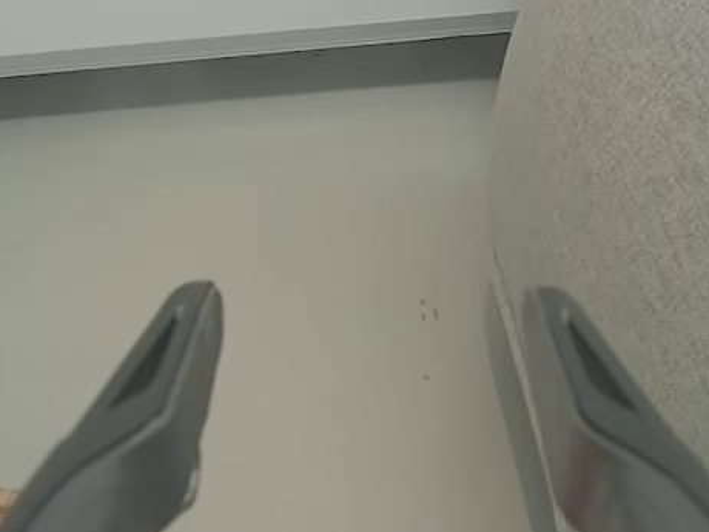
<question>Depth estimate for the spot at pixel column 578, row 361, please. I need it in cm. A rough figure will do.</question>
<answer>9</answer>
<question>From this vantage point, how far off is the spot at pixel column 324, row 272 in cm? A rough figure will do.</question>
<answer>55</answer>
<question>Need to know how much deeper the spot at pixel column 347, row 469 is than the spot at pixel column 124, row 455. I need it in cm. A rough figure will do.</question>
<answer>38</answer>
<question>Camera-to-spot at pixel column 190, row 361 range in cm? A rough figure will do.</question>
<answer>9</answer>
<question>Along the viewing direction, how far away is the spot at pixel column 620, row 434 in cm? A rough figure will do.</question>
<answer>8</answer>
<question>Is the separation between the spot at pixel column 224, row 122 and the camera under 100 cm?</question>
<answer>yes</answer>
